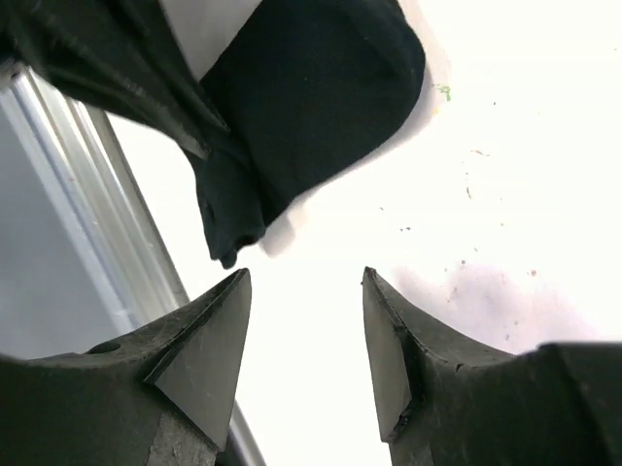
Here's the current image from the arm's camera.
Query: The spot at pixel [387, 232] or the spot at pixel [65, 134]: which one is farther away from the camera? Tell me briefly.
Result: The spot at pixel [65, 134] is further away.
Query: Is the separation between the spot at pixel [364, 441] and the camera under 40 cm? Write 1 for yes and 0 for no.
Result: 1
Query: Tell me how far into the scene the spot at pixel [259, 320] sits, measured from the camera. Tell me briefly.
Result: The spot at pixel [259, 320] sits about 27.2 cm away.
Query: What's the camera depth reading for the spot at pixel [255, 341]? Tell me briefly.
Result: Around 28.2 cm.
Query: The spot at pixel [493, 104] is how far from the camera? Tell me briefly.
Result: 16.1 cm.
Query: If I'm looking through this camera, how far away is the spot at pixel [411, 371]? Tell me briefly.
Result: I'd say 6.8 cm.
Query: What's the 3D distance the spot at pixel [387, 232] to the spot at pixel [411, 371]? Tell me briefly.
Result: Around 14.0 cm.
